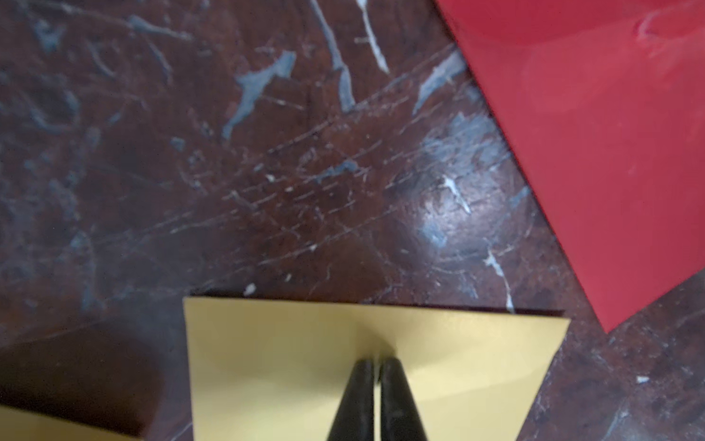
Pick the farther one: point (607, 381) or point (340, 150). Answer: point (607, 381)
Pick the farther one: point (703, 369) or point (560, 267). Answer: point (703, 369)
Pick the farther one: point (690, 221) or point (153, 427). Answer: point (153, 427)
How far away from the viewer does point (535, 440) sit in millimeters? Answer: 123
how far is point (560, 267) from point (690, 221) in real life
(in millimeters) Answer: 37
